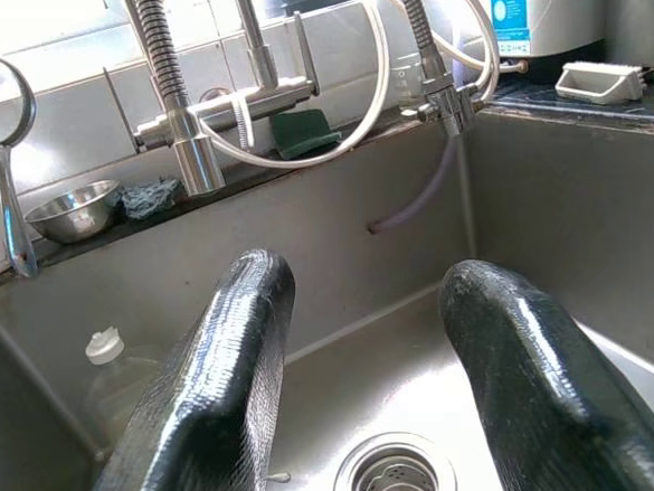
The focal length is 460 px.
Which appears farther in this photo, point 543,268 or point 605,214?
point 543,268

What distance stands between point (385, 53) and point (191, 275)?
1.073ft

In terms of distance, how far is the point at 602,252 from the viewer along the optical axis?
1.332ft

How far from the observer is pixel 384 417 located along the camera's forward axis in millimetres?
458

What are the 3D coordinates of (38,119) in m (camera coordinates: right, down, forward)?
(-0.266, -0.117, 0.419)

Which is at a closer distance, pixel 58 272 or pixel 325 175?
pixel 58 272

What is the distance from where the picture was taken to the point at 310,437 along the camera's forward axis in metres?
0.46

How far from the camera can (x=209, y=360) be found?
0.06m

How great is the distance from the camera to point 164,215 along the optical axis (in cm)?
43.1

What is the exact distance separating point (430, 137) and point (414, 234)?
0.393 ft

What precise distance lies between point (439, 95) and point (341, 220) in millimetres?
188

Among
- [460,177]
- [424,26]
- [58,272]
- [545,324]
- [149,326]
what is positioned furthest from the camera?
[460,177]

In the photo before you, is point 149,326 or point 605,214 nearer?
point 605,214

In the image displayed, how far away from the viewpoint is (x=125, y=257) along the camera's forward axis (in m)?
0.43

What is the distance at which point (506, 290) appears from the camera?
0.250ft

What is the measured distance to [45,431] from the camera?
41.6cm

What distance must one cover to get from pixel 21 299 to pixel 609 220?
0.53 metres

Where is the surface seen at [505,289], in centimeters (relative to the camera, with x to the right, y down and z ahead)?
(3.1, 0.8, 7.7)

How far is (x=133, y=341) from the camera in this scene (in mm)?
466

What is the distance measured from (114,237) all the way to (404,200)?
0.32m

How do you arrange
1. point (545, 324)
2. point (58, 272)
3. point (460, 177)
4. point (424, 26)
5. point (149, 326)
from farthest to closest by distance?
point (460, 177) → point (149, 326) → point (58, 272) → point (424, 26) → point (545, 324)

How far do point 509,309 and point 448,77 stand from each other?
0.34 metres

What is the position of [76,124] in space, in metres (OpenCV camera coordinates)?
(-0.239, -0.115, 0.432)
